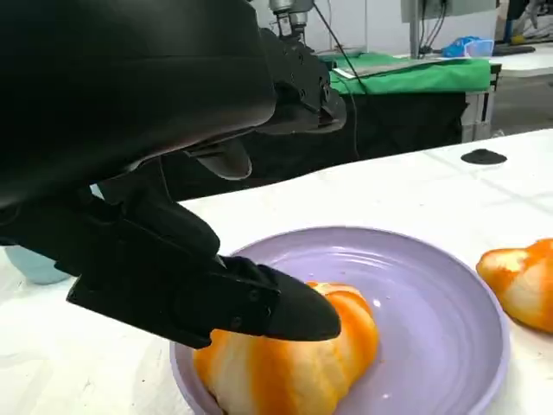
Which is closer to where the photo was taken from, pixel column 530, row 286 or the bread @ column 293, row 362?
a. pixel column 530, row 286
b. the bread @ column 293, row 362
b
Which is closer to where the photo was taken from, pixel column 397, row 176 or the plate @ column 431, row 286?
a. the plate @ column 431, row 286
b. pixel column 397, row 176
a
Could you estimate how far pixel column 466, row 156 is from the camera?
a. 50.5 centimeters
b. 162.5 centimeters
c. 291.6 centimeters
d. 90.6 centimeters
a
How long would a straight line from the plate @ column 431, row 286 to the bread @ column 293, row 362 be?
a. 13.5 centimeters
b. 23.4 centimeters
a
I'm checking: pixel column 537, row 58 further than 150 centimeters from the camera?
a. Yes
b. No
b
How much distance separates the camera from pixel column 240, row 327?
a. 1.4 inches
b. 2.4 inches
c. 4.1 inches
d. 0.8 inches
c
